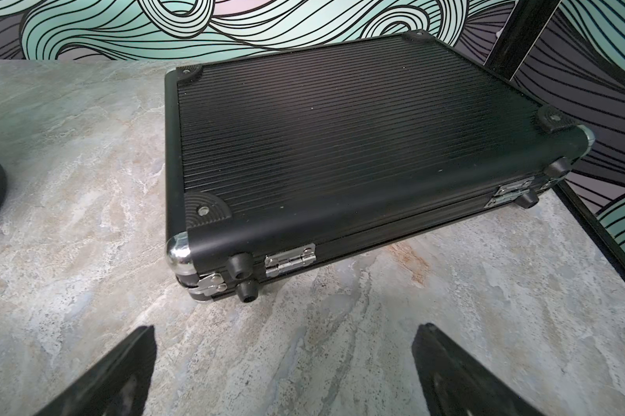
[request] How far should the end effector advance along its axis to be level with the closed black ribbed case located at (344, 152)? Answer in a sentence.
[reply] The forward offset of the closed black ribbed case located at (344, 152) from the gripper's fingertips along the tool axis is 0.11 m.
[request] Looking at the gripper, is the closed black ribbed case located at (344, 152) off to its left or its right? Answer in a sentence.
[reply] The closed black ribbed case located at (344, 152) lies to the gripper's right.
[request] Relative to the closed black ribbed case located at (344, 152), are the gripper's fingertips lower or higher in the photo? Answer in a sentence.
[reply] The gripper's fingertips are lower in the photo.
